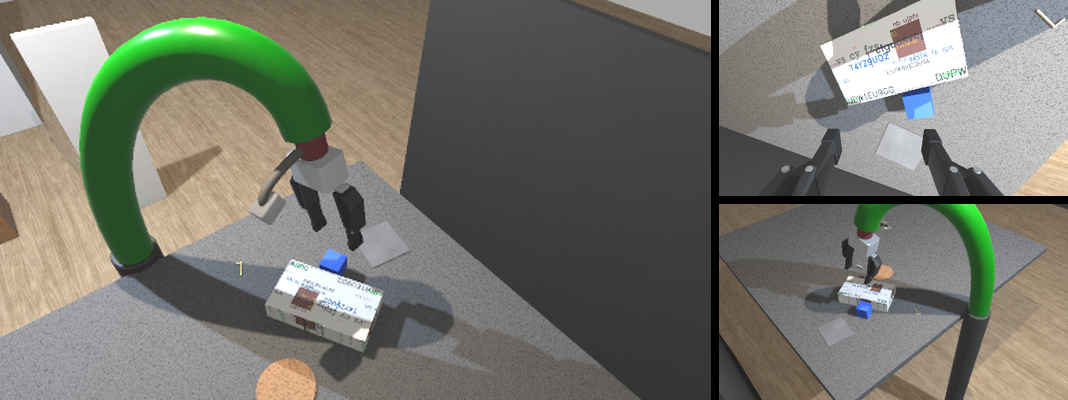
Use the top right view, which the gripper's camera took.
**Question:** quick one: wrist camera frame, up or down for the fingers to point at the tile @ (901, 146)
**Answer:** down

**Question:** quick one: wrist camera frame, up or down for the fingers to point at the box @ (900, 51)
**Answer:** up

**Question:** quick one: wrist camera frame, up or down for the fingers to point at the hex key @ (1048, 21)
**Answer:** up

**Question:** Is the block @ (919, 103) within a radius of 80 millimeters around the gripper fingertips? Answer yes or no.
**Answer:** no

